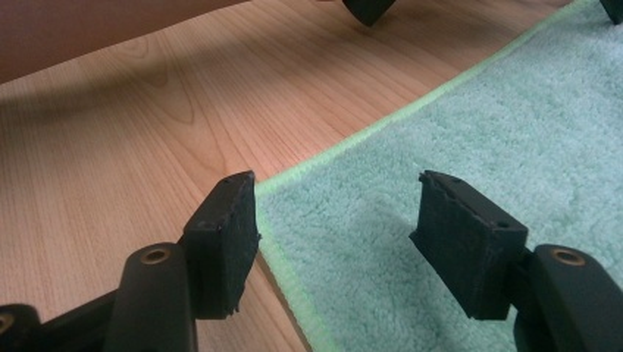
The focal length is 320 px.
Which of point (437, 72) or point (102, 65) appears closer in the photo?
point (437, 72)

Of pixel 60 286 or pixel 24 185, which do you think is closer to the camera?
pixel 60 286

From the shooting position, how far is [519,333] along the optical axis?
6.5 cm

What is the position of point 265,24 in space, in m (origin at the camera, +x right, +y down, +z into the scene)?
(-0.030, -0.101, 0.211)

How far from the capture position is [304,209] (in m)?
0.131

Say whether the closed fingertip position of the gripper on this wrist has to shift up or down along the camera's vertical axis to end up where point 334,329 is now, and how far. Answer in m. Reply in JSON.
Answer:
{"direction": "down", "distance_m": 0.044}

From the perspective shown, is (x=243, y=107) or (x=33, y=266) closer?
(x=33, y=266)

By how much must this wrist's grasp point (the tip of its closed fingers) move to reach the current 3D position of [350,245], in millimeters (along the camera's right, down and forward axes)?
(6, 20, 8)

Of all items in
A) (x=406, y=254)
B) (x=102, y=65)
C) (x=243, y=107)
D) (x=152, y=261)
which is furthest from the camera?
(x=102, y=65)

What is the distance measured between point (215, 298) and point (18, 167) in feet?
0.521

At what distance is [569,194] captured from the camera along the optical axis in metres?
0.123

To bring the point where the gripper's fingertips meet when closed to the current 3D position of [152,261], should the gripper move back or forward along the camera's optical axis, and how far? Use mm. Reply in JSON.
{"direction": "back", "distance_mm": 50}

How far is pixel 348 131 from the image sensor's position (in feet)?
0.498

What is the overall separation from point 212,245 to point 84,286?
0.297ft

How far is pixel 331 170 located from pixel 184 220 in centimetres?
6.6

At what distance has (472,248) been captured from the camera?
0.073 metres

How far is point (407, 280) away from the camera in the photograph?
11.1 cm

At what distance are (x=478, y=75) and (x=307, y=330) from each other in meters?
0.148

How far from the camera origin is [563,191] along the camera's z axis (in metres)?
0.124

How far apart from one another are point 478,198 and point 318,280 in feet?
0.201

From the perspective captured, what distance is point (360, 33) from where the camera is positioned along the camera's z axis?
0.195 m

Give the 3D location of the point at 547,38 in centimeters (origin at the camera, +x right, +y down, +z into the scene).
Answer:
(13.1, -7.6, 17.5)

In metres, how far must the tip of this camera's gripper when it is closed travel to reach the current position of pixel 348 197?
0.021

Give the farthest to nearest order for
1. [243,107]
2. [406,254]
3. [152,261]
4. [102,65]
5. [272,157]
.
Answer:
[102,65] > [243,107] > [272,157] > [406,254] > [152,261]

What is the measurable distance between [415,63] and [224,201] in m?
0.141

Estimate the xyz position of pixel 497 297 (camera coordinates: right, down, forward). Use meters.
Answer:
(0.041, 0.027, 0.071)

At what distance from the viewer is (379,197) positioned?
13.0 cm
